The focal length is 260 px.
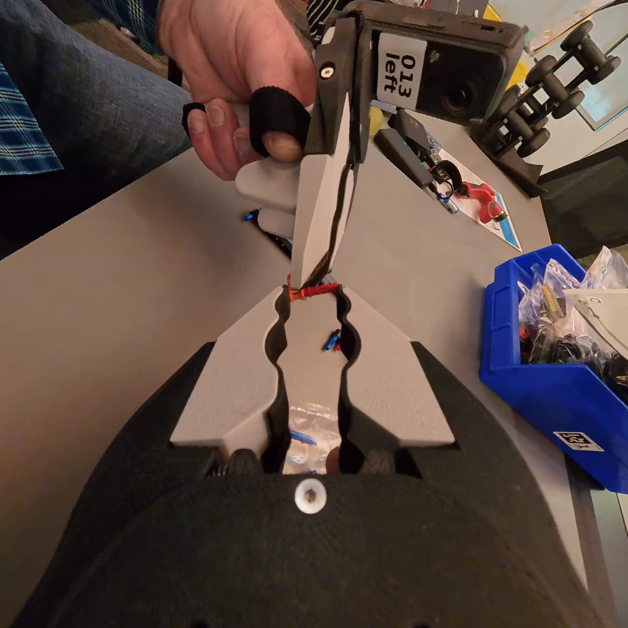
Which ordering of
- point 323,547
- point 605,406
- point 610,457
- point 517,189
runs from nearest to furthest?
point 323,547, point 605,406, point 610,457, point 517,189

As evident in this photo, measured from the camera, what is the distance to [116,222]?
0.193m

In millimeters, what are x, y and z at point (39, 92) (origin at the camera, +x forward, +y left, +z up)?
(239, 249, 201)

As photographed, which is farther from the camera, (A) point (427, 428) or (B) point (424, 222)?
(B) point (424, 222)

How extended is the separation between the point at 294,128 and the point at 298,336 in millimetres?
148

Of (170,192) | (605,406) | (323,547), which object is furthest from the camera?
(605,406)

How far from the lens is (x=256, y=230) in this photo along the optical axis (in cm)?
25.3

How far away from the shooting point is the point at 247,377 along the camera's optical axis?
0.079 metres

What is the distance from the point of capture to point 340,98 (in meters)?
0.126

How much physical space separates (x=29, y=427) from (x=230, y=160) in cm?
18.9

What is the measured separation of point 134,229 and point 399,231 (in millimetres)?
318

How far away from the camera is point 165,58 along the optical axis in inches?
50.95

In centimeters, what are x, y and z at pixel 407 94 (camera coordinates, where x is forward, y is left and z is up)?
(17.5, -6.2, 14.6)

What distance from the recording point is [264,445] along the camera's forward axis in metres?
0.074

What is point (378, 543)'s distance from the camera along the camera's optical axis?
0.143 ft

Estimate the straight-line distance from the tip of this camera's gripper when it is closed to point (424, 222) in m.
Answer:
0.351

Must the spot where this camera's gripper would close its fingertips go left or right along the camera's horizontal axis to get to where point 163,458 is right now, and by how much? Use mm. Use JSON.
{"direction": "left", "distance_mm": 34}

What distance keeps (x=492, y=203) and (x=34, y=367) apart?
758 millimetres

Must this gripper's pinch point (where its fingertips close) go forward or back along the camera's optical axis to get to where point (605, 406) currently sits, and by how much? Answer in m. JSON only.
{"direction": "forward", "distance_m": 0.103}

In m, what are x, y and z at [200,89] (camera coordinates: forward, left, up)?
(0.178, 0.077, 0.152)

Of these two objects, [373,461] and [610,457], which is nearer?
[373,461]

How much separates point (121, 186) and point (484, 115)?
37.7 cm

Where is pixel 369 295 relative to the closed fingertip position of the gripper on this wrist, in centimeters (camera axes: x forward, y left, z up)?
(14.1, -6.1, 0.5)

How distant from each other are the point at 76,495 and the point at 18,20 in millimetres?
378

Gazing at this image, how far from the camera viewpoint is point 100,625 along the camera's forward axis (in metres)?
0.036

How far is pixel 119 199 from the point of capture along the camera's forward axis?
20.1 cm
